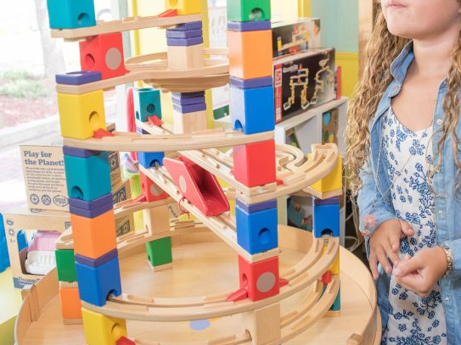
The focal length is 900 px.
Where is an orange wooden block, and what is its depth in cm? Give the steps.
Location: (250, 53)
Edges: (244, 31), (255, 77)
Span in pixels = √((255 - 244)² + (77 - 31)²) = 47 px
Physical span ≈ 7.7 cm
Distance = focal length · physical span / span in pixels = 900 · 7.7 / 47 = 147.4 cm
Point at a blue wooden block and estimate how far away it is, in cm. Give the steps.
Location: (256, 225)
Edges: (255, 204), (258, 253)
Span in pixels = √((258 - 255)² + (253 - 204)²) = 49 px
Physical span ≈ 8.1 cm
Distance = focal length · physical span / span in pixels = 900 · 8.1 / 49 = 148.8 cm
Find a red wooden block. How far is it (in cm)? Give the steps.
Location: (104, 54)
Edges: (79, 43), (125, 64)
Span in pixels = √((125 - 79)² + (64 - 43)²) = 51 px
Physical span ≈ 8.4 cm
Distance = focal length · physical span / span in pixels = 900 · 8.4 / 51 = 148.2 cm
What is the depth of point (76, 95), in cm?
145.7
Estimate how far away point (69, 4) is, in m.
1.428
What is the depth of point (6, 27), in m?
2.562
